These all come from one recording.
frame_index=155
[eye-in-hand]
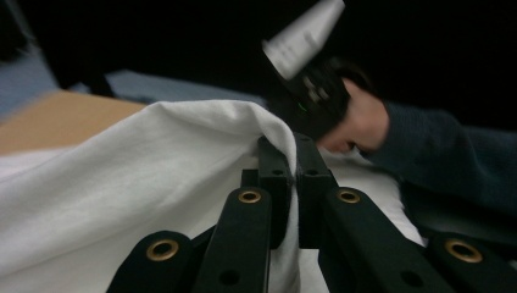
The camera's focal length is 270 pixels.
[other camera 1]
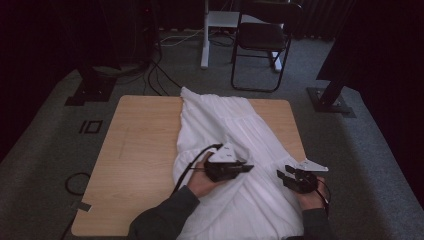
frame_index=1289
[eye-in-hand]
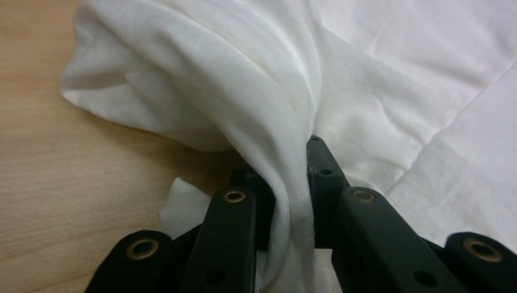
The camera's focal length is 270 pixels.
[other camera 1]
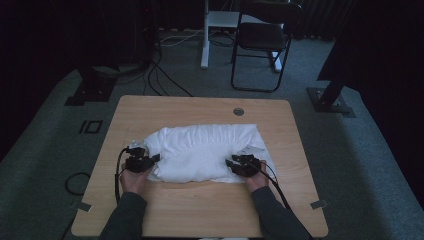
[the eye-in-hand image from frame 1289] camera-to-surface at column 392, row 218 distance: 63 mm
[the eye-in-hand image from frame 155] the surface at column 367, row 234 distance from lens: 59 mm
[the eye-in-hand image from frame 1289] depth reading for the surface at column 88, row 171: 110 mm
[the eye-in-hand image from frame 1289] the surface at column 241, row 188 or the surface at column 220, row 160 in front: the surface at column 241, row 188
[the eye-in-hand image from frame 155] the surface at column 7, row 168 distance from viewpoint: 349 mm
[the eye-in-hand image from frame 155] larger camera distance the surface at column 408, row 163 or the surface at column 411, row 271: the surface at column 408, row 163
